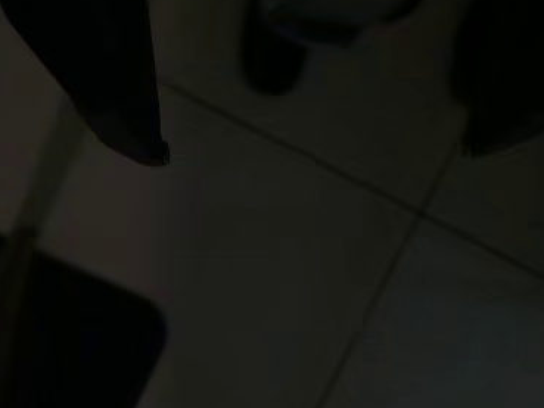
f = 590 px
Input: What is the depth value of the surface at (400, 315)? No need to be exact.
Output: 70 centimetres.
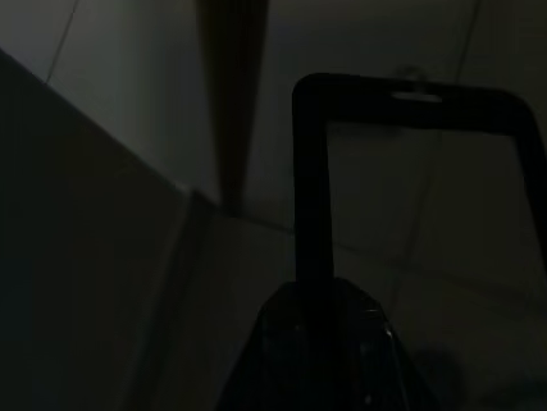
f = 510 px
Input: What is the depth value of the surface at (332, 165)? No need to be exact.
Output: 13 centimetres.
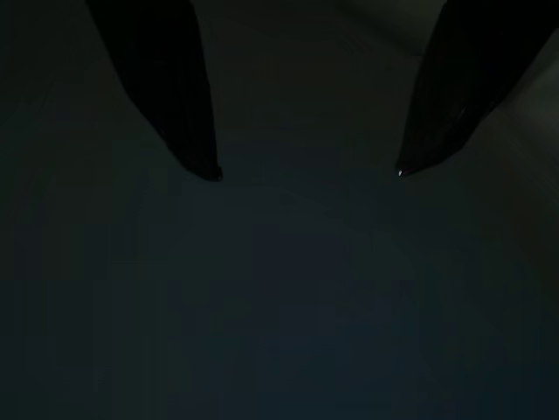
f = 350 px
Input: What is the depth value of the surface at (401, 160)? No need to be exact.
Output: 11 centimetres.
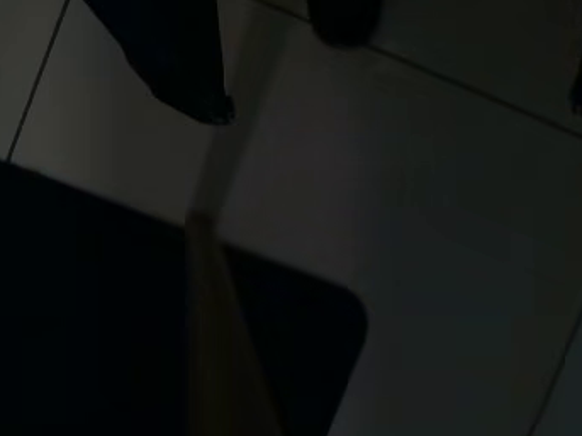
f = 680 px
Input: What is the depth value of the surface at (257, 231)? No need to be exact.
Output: 66 centimetres.
